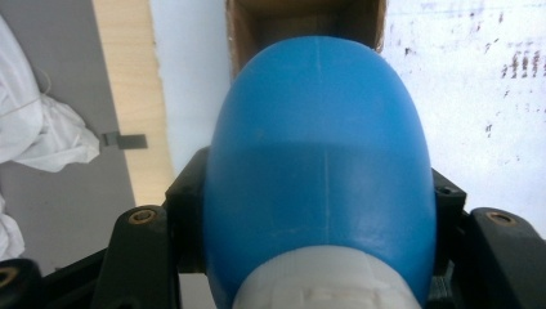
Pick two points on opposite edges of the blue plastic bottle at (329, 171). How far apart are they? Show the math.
Real size ≈ 6.0 cm
Edges: (208, 173), (431, 170)
Apparent size = √((431 − 208)² + (173 − 170)²) = 223 px
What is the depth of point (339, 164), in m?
0.065
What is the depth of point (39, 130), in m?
1.059
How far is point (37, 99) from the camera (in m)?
1.033
